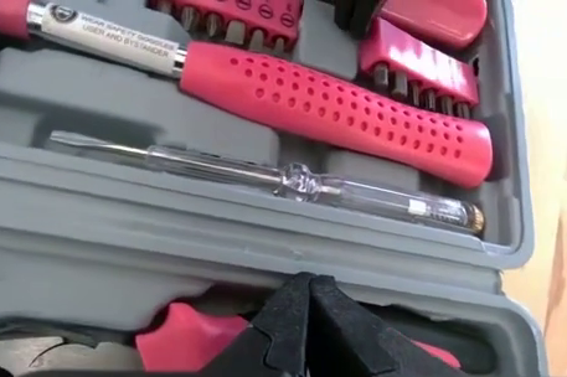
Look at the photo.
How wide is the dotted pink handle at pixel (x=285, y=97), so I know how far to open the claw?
1.9 cm
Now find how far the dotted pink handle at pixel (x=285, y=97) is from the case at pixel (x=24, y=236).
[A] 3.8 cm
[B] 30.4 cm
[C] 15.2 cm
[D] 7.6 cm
[D]
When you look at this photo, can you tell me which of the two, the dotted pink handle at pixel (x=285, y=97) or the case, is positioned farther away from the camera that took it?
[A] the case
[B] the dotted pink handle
[B]
